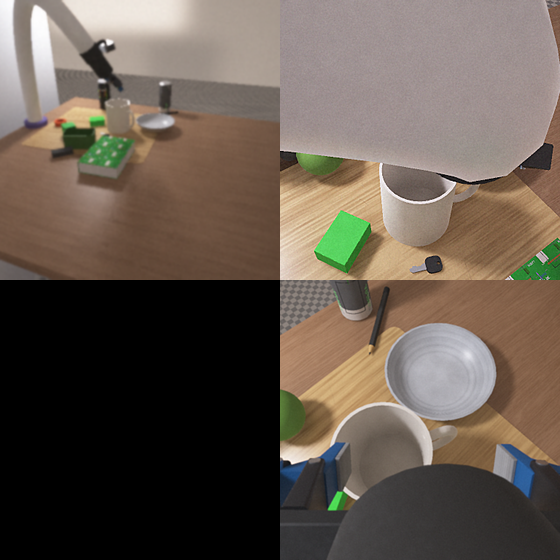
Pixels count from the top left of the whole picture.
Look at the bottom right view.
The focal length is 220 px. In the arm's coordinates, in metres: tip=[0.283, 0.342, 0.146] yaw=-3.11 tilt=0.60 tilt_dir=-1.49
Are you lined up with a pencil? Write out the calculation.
Pencil: at (378, 319)
Spot straight below the gripper: (416, 479)
Offset right in the image ≈ -0.060 m
Offset up in the image ≈ 0.249 m
Image right, in the arm's axes = (cos(yaw), sin(yaw)) = (cos(-3.11), sin(-3.11)) = (-1.000, -0.032)
Image up, in the arm's axes = (-sin(yaw), cos(yaw)) = (0.032, -1.000)
Move = offset right × image right + offset up × image up = -0.060 × (-1.000, -0.032) + 0.249 × (0.032, -1.000) = (0.068, -0.247) m
Target = tip + move = (0.283, 0.342) + (0.068, -0.247) = (0.351, 0.095) m
Length of the move = √(0.068² + (-0.247)²) = 0.256 m
Lined up (within 0.02 m)? 0.256 ≥ 0.02, so no
